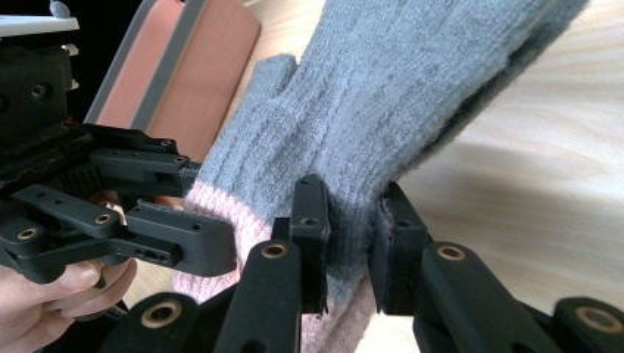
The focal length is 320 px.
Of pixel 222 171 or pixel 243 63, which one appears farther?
pixel 243 63

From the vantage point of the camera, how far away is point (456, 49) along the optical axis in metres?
0.08

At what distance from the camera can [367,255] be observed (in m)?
0.09

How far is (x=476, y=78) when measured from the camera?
0.255 feet

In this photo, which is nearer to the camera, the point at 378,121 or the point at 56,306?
the point at 378,121

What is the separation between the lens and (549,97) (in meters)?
0.16

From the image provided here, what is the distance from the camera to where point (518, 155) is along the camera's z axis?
0.527ft

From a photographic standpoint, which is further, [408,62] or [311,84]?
[311,84]

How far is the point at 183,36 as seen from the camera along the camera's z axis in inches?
12.26

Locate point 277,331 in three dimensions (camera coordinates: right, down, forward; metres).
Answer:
(-0.005, 0.023, 0.047)

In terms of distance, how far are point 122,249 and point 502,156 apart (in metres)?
0.18

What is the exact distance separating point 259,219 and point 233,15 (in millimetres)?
314

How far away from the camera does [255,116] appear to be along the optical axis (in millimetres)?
133

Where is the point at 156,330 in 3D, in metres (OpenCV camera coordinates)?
(-0.024, 0.024, 0.050)

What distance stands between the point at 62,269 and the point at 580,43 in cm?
25.8

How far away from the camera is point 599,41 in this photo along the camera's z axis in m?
0.15

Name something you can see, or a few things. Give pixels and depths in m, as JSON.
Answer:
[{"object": "glove", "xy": [412, 94], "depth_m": 0.086}, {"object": "basket", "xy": [184, 66], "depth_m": 0.320}]

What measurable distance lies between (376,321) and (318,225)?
132 millimetres
